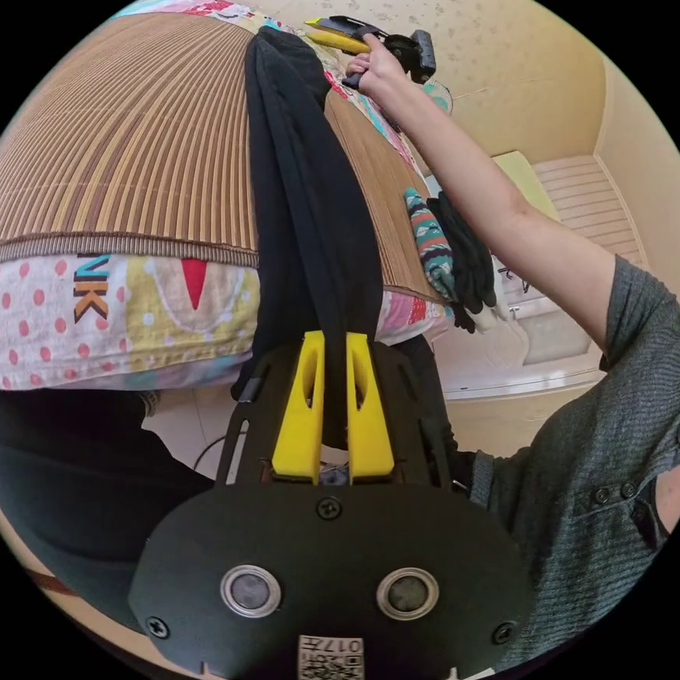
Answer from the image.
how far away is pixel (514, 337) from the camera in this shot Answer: 2051mm.
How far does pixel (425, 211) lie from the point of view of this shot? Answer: 638mm.
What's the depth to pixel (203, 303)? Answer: 151mm.
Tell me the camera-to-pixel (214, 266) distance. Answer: 153mm.
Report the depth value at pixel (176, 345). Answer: 143mm.
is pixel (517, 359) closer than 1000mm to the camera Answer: No.
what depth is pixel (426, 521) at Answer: 42mm.
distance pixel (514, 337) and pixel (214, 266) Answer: 2854mm.
